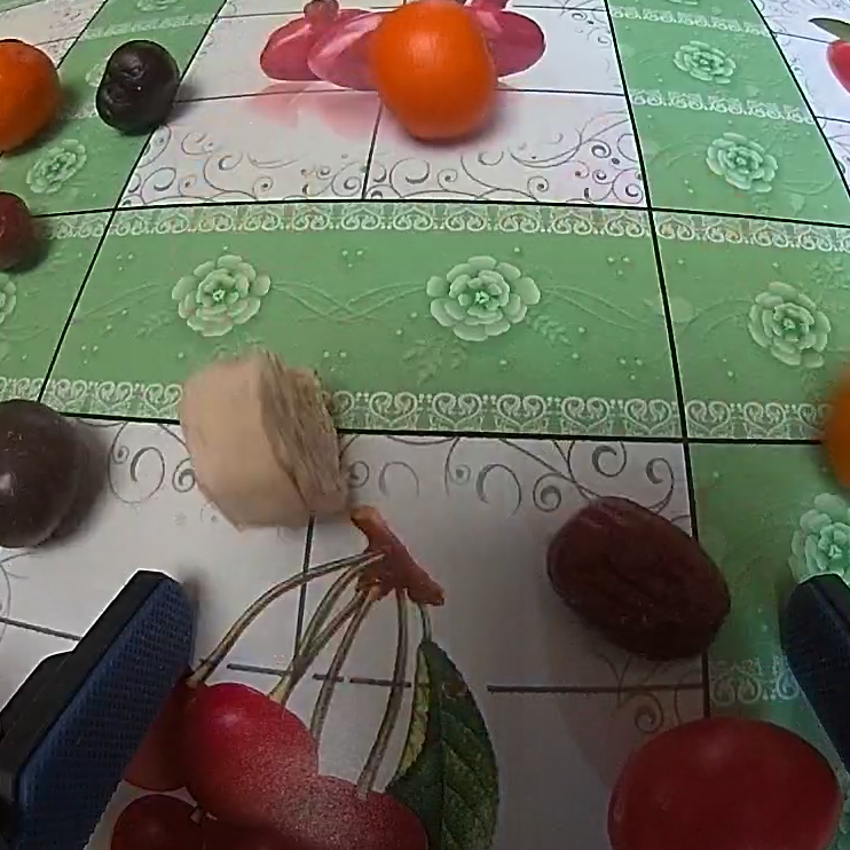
Q: Which half of the picture would contain the red jujube, left or right, after a flip that keeps the left and right edges where they are?
A: right
Q: If one arm comes in from the left edge of the photo and another from the right, which arm is nearer to the red tomato at column 724, row 811, right or left?
A: right
